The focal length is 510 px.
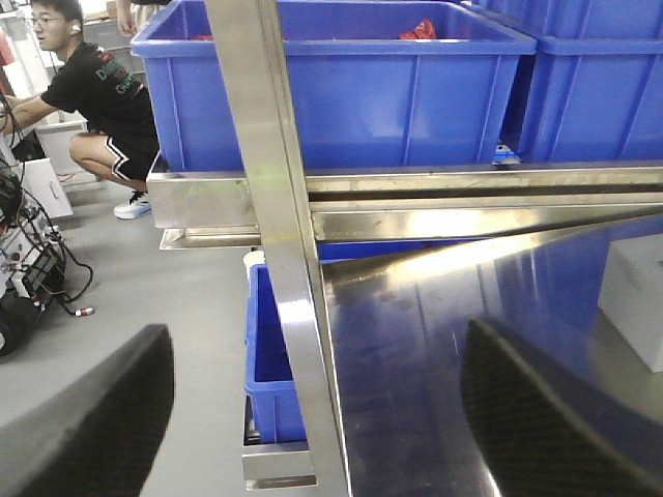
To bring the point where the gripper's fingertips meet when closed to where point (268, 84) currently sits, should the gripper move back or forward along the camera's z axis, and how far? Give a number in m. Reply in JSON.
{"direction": "forward", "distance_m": 0.398}

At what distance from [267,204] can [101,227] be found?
80.21 inches

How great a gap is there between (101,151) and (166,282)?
789mm

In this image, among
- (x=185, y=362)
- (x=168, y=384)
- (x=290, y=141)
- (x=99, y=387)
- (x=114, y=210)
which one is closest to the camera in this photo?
(x=99, y=387)

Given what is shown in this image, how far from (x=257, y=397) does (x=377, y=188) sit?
41.0 cm

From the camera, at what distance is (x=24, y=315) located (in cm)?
175.8

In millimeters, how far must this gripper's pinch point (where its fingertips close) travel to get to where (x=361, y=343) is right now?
396

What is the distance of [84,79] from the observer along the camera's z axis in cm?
208.0

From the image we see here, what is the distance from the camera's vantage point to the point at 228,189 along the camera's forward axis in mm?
623

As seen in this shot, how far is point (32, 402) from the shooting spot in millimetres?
1542

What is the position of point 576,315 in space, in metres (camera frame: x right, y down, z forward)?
(0.248, 0.087, 0.506)

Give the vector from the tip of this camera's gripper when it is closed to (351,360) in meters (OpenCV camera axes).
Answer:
(0.027, 0.097, 0.364)

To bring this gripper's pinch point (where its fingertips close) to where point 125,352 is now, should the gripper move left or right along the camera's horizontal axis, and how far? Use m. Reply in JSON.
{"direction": "left", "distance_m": 0.038}

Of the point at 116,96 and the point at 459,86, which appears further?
the point at 116,96

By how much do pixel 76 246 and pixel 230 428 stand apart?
50.71 inches

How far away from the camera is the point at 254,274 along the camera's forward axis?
112.4 cm

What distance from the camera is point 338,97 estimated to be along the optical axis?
0.63 metres

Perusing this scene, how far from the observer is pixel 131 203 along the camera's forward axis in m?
2.47

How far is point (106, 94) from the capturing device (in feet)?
6.99

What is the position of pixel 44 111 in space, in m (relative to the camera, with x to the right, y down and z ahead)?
(-1.252, -0.518, 2.309)

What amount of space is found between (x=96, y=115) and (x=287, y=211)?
1918 millimetres

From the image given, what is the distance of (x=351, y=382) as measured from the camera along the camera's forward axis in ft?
1.51

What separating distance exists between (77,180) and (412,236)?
2619 millimetres

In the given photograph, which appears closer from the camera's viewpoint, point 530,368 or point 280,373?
point 530,368

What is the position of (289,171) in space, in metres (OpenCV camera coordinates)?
(-0.037, -0.062, 0.568)

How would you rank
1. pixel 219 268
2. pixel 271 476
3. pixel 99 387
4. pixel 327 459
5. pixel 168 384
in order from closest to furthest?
pixel 99 387 < pixel 168 384 < pixel 327 459 < pixel 271 476 < pixel 219 268

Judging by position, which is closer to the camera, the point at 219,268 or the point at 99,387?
the point at 99,387
